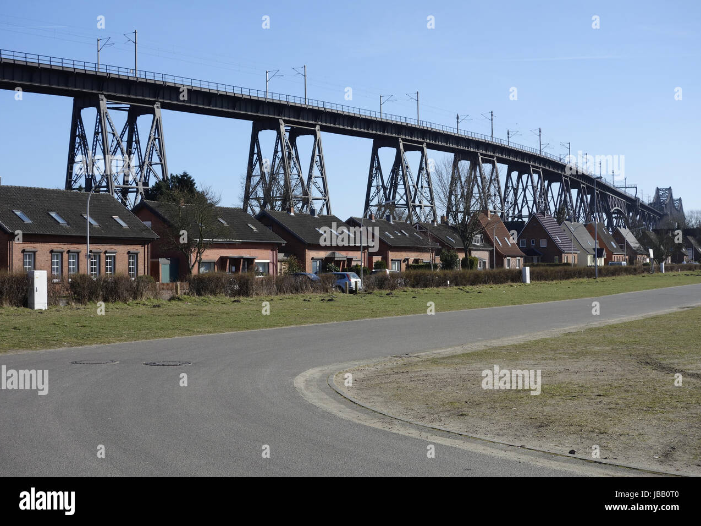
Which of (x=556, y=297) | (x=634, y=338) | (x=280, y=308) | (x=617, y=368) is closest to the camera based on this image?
(x=617, y=368)

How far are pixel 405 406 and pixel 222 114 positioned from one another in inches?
2324

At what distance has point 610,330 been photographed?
19.6 m

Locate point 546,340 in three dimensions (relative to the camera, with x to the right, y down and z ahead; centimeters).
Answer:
(504, 199, 1767)

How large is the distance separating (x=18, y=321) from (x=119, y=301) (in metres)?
6.62

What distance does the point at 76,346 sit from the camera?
16.8 metres

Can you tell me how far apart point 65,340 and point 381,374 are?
30.4 feet

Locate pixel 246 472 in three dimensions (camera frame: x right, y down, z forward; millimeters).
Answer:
(-946, 1894, 6217)

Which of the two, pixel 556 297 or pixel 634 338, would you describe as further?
pixel 556 297

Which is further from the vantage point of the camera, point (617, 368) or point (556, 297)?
point (556, 297)

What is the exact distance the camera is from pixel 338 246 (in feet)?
203

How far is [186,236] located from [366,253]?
895 inches

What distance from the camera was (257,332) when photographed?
20.7m

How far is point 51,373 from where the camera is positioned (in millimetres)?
12278

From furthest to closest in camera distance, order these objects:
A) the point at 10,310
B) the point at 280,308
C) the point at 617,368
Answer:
1. the point at 280,308
2. the point at 10,310
3. the point at 617,368

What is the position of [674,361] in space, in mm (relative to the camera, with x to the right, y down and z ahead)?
(6050, 1844, 12848)

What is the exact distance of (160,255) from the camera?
50.3 meters

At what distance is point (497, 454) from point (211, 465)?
2.86 metres

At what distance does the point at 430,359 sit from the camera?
591 inches

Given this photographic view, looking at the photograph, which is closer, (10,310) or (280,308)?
(10,310)

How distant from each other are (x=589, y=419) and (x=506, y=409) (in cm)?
116

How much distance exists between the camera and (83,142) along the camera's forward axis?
180 feet

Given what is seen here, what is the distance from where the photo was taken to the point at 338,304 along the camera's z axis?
3228 centimetres
